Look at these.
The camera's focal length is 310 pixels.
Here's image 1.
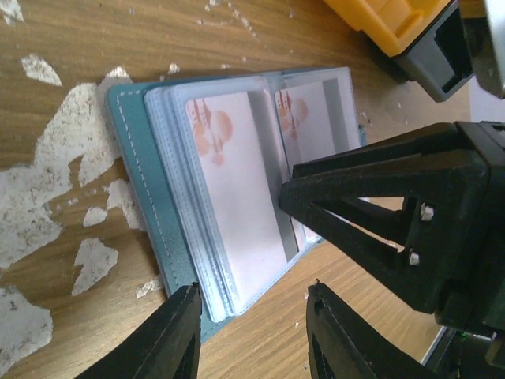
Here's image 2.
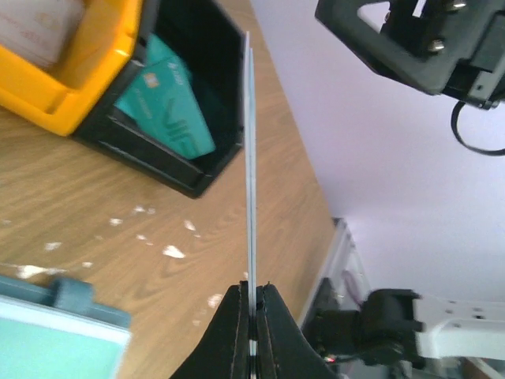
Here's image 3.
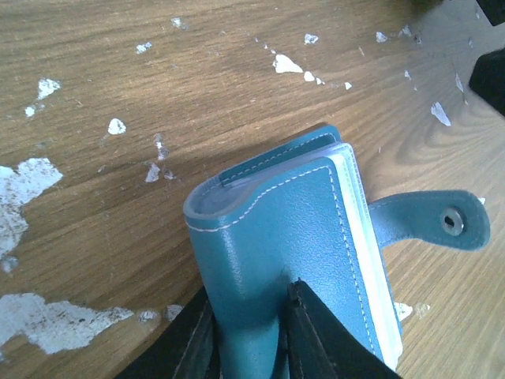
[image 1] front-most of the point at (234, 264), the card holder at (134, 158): card holder at (134, 158)
